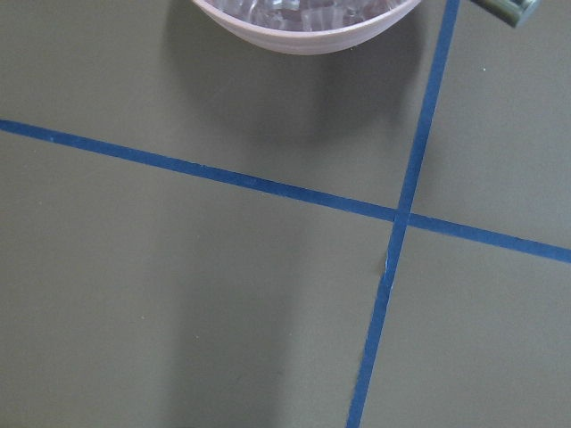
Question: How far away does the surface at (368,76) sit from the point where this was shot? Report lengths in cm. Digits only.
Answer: 32.4

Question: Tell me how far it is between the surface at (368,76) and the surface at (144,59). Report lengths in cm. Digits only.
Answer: 18.1

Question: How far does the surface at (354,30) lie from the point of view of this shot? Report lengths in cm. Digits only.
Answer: 22.9

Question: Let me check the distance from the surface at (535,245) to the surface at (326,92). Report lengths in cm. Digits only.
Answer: 19.9

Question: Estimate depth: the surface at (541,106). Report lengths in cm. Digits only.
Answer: 31.5

